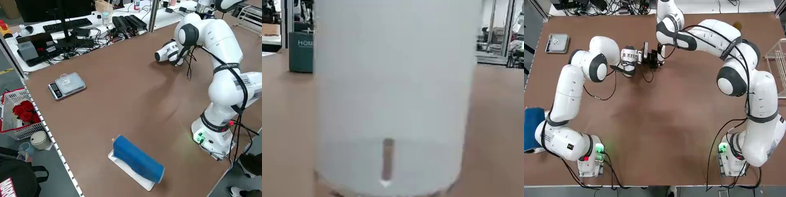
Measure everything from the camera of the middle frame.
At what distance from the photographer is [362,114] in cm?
10.8

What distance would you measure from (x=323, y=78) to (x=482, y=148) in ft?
0.916

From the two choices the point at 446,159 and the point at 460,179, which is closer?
the point at 446,159

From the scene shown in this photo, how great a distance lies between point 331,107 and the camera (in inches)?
4.43

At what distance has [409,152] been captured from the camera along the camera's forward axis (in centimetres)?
10.9

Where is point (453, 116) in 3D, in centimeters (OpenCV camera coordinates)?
(2.3, 0.7, 11.5)

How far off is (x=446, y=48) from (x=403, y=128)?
0.032 m

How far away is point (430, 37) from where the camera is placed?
10.3cm

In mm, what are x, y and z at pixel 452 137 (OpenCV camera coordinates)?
(23, 15, 116)

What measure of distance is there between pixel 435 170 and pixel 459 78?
3.6 centimetres

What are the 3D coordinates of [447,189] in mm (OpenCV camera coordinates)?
(23, 38, 124)

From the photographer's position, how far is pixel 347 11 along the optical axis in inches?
4.07

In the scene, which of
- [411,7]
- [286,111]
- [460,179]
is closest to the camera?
[411,7]

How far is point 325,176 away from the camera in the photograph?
119 mm

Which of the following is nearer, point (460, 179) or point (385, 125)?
point (385, 125)

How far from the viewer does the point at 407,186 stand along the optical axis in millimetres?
112

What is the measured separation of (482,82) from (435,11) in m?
0.786

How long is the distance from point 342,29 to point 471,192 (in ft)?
0.635

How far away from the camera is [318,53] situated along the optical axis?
0.114 m

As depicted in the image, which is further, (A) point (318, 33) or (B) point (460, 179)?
(B) point (460, 179)

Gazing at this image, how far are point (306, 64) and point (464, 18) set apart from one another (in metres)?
0.724

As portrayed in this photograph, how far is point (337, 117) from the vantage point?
0.367 ft

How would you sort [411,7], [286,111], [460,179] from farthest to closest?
[286,111], [460,179], [411,7]
